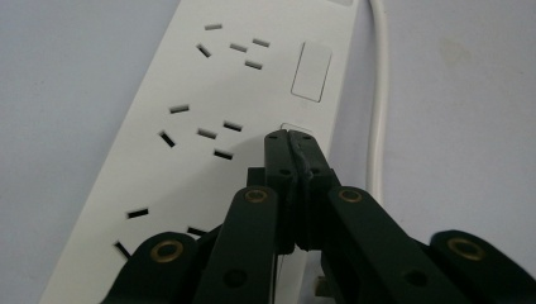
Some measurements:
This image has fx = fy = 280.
- Give me the range from the camera to the rocker switch located at (310, 71).
1) 21 inches
2) 44 inches
3) 10 inches
4) 5 inches
- 4) 5 inches
